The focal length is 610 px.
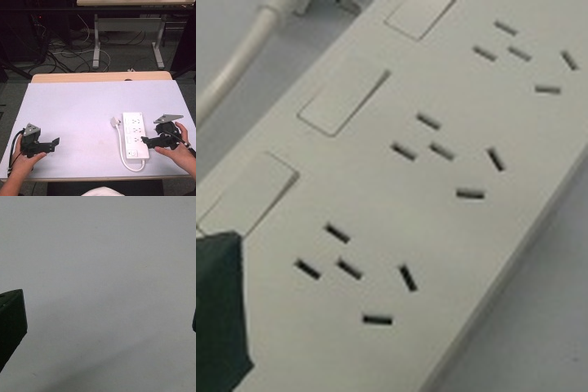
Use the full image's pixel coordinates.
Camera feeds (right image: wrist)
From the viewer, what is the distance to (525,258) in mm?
186

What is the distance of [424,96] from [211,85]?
66 millimetres

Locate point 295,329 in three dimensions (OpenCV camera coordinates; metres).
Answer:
(-0.025, 0.034, 0.155)

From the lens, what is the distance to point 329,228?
6.60 inches

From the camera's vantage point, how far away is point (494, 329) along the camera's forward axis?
6.99 inches

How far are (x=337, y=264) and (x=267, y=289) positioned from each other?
0.019 meters

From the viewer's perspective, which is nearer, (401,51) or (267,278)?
(267,278)

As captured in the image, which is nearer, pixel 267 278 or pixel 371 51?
pixel 267 278

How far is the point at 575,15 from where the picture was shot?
199 millimetres

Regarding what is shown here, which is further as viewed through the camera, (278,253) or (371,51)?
(371,51)

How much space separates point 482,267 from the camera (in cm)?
16.1

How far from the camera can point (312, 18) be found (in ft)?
0.766

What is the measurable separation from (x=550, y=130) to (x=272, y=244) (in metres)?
0.087

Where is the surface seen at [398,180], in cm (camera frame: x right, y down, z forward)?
(0.2, -0.4, 17.4)

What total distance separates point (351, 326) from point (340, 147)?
5.3 cm

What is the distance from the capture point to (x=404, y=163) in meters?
0.176

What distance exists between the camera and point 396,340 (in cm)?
15.3
